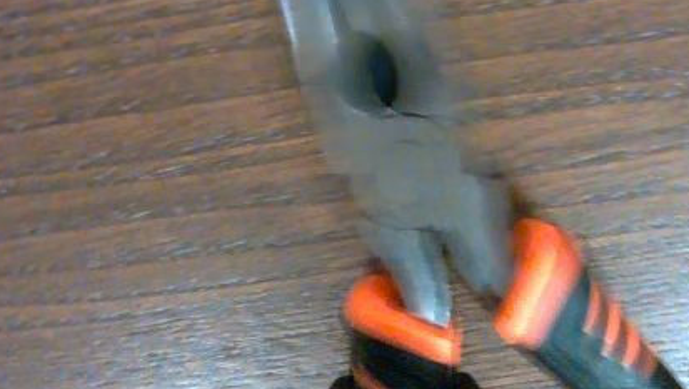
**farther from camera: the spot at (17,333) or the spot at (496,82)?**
spot at (17,333)

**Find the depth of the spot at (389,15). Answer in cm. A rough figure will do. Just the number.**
9

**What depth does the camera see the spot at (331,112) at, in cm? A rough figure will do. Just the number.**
9

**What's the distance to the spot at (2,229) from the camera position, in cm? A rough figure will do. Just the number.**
10

